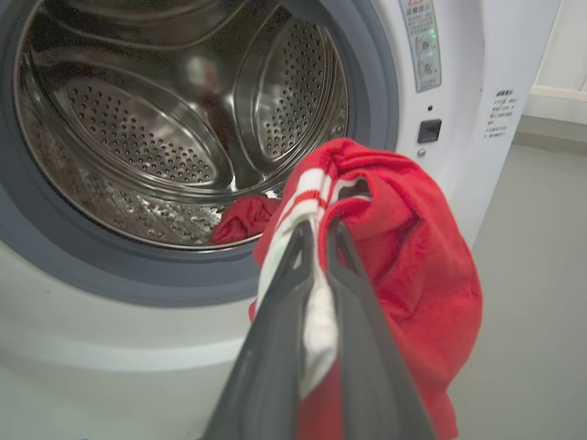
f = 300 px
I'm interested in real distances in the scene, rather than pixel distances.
The estimated distance from the point at <419, 36> to the point at <219, 243> is 33 cm.
Looking through the camera, the point at <505, 299> is about 67 cm away.
In terms of distance to the camera, between the point at <79, 253> and the point at <219, 243> the larger belongs to the point at <219, 243>.
